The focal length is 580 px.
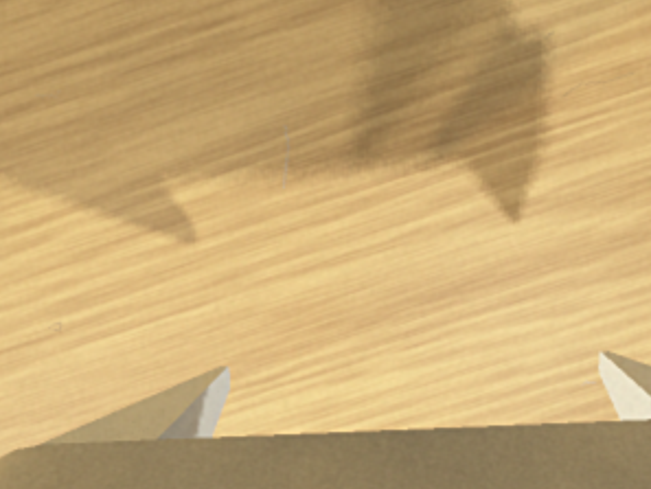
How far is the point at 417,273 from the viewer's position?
205 mm

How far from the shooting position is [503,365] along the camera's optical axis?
0.702 ft

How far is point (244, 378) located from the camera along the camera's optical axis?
0.737 feet

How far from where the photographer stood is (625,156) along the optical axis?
7.27 inches

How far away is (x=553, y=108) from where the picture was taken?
182 mm

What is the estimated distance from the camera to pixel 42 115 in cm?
20.0

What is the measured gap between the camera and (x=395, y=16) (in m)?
0.178

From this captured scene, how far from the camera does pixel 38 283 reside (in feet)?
0.720

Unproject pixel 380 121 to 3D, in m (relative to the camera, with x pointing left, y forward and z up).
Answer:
(-0.019, 0.189, 0.041)

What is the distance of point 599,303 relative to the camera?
20.3 centimetres
